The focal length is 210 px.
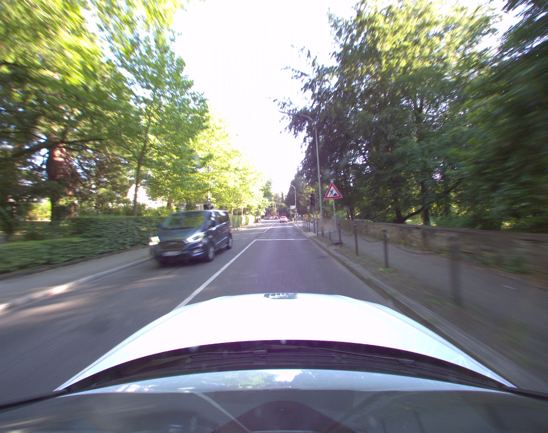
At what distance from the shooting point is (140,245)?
11.3m

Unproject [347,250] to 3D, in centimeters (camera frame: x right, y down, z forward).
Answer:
(274, 137, 802)

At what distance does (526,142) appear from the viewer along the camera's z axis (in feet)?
14.3

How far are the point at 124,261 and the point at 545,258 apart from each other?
468 inches

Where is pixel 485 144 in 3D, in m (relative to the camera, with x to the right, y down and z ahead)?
(5.72, -1.93, 5.64)

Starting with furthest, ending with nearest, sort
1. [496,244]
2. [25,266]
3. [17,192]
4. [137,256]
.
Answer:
[17,192], [137,256], [25,266], [496,244]

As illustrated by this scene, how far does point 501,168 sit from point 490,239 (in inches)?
81.1

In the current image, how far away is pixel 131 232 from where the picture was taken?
10381 mm

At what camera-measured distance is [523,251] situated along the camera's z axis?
4.09 meters

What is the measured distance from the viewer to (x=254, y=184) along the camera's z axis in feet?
129

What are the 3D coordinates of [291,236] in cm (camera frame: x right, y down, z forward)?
(112, 164, 1637)

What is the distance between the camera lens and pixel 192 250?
718 cm

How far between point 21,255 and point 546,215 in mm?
13733

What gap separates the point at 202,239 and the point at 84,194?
86.9ft

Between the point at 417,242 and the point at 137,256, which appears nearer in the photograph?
the point at 417,242

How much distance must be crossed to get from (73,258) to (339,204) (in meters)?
26.2

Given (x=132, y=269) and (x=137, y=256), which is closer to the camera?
(x=132, y=269)

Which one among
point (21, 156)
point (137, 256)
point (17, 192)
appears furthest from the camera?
point (17, 192)

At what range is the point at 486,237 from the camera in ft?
15.9

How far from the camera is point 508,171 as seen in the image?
519 cm

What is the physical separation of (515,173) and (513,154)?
1533 mm

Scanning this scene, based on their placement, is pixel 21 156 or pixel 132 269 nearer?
pixel 132 269

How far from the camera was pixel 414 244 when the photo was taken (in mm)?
7601
